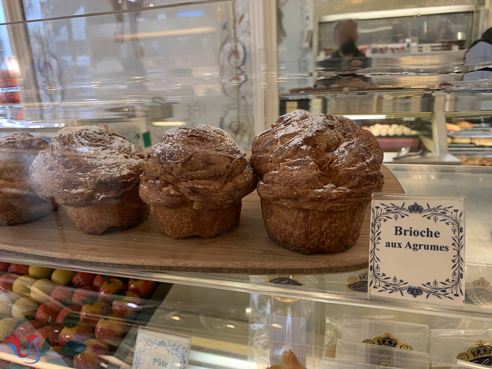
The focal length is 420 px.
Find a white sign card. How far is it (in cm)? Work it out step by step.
Location: (418, 248)
Endpoints: (405, 195), (430, 302)
Span in the image = sqrt((430 - 405)^2 + (302 - 195)^2) = 110 px
True span ≈ 7.1 cm
Depth = focal length * true span / span in the image = 420 * 7.1 / 110 = 27.1 cm
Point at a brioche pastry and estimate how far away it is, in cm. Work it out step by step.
Location: (316, 180)
Endpoints: (314, 252), (317, 114)
Span in the image = sqrt((317 - 314)^2 + (252 - 114)^2) = 138 px
True span ≈ 10.9 cm
Depth = focal length * true span / span in the image = 420 * 10.9 / 138 = 33.2 cm
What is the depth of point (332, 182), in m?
0.323
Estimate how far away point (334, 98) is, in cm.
34.7
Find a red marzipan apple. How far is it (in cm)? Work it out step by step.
Location: (74, 334)
Endpoints: (58, 338), (92, 330)
Span in the image = sqrt((92 - 58)^2 + (338 - 330)^2) = 35 px
True span ≈ 3.7 cm
Depth = focal length * true span / span in the image = 420 * 3.7 / 35 = 44.4 cm
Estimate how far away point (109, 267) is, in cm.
34.7
